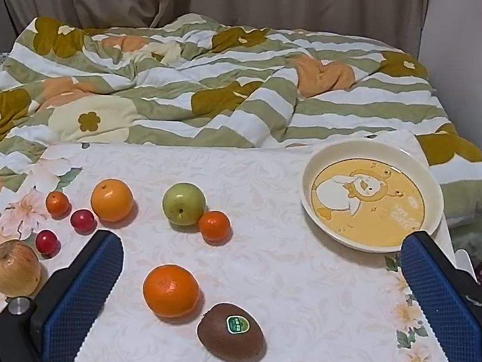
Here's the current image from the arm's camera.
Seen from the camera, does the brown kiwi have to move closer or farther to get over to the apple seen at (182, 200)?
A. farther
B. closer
A

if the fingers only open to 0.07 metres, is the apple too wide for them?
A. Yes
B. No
B

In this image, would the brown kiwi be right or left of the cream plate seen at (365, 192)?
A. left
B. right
A

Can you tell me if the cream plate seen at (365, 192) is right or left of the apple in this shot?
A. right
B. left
A

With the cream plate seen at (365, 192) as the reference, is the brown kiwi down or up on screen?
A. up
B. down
B

